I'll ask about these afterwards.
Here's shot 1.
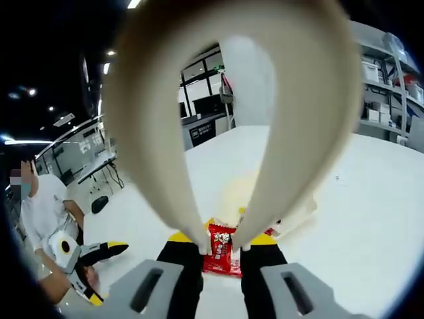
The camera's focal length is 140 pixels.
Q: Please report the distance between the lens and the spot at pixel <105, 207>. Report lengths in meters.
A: Around 0.38 meters
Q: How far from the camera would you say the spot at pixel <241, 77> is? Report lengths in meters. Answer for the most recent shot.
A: Around 2.10 meters
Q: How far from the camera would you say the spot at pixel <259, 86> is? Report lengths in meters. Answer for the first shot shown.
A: Around 2.03 meters
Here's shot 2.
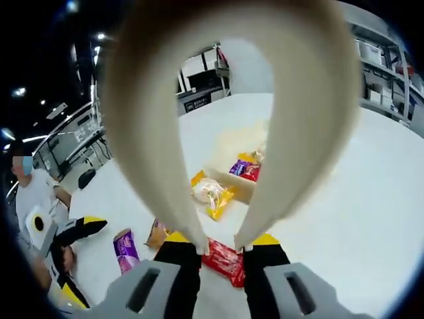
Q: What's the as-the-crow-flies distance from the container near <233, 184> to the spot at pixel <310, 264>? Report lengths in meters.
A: Around 0.14 meters
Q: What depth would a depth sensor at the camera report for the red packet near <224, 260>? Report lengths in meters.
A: Around 0.11 meters
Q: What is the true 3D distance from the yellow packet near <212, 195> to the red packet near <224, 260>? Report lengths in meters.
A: Around 0.09 meters
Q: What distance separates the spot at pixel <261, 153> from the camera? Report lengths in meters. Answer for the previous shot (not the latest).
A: Around 0.54 meters
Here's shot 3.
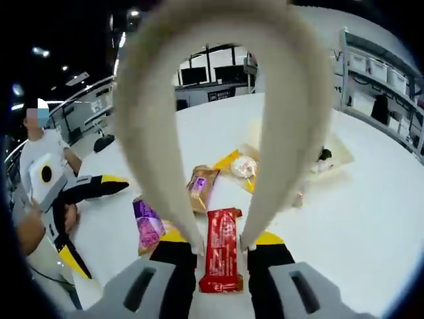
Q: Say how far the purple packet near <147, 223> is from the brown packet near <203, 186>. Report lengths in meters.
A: Around 0.08 meters
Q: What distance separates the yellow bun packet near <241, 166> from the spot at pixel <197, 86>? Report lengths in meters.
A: Around 2.50 meters
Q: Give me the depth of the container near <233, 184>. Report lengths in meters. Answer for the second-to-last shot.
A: Around 0.18 meters
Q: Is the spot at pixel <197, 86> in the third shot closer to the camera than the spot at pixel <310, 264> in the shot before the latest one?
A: No
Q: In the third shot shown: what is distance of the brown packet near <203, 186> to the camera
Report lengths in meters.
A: Around 0.17 meters
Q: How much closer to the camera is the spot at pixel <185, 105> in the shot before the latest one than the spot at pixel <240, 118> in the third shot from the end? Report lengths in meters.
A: 0.61 meters
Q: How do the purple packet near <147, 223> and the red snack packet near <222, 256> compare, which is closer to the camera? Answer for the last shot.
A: The red snack packet
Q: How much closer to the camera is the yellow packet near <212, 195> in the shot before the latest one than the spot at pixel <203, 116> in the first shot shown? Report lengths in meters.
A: 2.18 meters
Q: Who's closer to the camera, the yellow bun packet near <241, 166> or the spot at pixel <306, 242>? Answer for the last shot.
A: The spot at pixel <306, 242>
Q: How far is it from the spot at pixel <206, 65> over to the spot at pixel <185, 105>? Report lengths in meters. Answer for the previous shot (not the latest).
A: Around 1.89 meters
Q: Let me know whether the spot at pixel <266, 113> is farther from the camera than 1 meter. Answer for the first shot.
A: Yes
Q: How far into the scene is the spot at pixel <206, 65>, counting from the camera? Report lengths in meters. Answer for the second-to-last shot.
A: Around 2.87 meters
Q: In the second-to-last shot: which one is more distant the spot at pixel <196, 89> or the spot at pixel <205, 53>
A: The spot at pixel <205, 53>
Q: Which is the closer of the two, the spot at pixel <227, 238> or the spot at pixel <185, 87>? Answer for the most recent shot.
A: The spot at pixel <227, 238>
